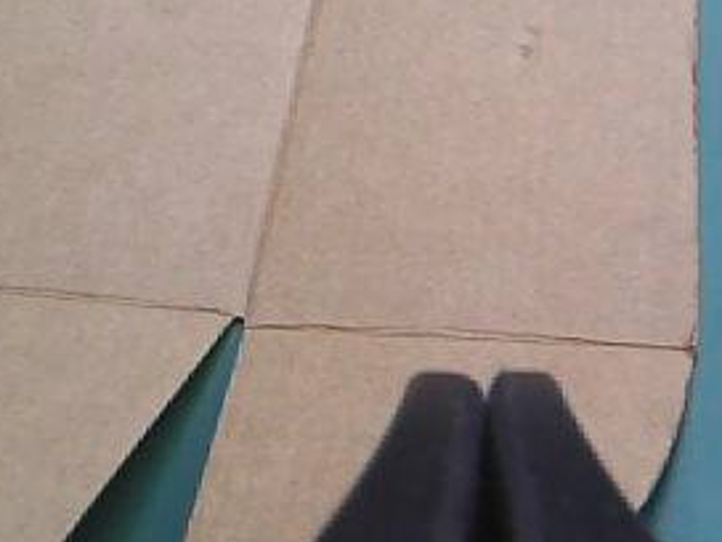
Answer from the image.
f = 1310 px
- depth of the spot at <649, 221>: 0.286 metres.
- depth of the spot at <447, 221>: 0.293 metres.
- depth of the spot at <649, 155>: 0.296 metres.
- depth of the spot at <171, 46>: 0.329 metres.
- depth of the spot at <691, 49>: 0.311 metres.
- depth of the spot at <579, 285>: 0.280 metres.
